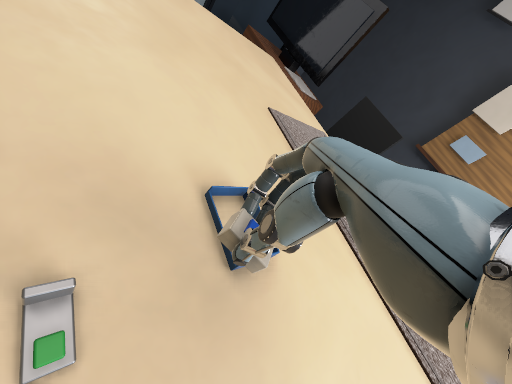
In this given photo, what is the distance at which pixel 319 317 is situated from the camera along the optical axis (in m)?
0.33

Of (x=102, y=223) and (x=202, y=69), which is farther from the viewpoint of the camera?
(x=202, y=69)

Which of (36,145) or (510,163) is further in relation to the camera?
(510,163)

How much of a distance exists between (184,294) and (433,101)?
346.1 cm

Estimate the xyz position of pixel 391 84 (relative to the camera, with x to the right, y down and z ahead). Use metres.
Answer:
(1.846, -1.464, 2.890)

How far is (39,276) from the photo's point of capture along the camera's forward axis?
0.17 metres

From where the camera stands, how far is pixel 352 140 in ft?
5.88

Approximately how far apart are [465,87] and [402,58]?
837mm

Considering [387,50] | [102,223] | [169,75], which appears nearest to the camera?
[102,223]

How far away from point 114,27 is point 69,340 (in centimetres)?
54.0

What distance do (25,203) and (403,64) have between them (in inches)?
148.79

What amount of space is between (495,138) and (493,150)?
12.2cm

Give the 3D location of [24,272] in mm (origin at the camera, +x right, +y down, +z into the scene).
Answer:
(-180, 63, 165)

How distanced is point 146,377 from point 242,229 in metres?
0.14

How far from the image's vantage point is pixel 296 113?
2.985ft

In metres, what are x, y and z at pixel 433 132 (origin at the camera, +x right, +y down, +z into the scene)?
(2.154, -0.722, 2.574)

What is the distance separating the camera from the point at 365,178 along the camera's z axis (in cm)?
8.0

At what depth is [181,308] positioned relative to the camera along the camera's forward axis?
21.9cm

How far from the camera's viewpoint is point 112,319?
0.595 ft

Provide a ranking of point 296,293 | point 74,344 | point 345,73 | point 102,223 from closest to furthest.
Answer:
point 74,344
point 102,223
point 296,293
point 345,73

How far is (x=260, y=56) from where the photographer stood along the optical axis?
43.25 inches

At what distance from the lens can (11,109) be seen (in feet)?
0.74

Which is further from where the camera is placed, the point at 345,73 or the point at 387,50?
the point at 345,73
